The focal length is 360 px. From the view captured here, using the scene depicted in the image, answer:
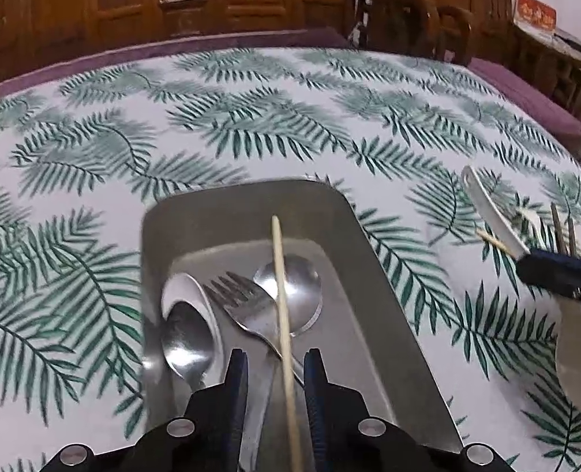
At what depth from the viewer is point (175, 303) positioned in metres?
0.191

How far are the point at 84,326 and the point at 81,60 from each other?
114.1cm

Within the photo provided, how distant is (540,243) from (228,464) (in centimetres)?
35.1

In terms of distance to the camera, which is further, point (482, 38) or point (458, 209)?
point (482, 38)

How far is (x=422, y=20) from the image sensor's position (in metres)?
0.703

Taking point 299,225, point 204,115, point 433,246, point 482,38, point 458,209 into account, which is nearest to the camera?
point 299,225

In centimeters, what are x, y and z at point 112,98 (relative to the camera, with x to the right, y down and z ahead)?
(-25.0, -20.3, 43.6)

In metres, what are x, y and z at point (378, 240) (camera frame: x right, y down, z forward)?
(0.068, 0.003, 0.270)

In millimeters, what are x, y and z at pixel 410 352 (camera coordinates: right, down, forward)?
(59, 55, 158)

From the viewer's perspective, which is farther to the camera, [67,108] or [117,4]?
[117,4]

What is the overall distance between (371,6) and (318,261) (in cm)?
104.3

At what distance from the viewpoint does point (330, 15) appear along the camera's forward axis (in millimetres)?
1120

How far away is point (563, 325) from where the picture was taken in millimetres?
151

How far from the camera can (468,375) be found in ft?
0.639

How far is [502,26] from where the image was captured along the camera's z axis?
1206 millimetres

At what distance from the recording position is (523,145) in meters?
0.448

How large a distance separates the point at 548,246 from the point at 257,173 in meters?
0.299

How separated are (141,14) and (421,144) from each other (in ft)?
3.624

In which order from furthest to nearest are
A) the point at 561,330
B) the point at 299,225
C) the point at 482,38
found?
the point at 482,38, the point at 299,225, the point at 561,330

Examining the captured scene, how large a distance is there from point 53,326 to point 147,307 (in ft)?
0.319

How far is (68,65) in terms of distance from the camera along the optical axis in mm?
910

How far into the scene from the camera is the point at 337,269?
241mm

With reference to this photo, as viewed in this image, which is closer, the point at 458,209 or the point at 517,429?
the point at 517,429
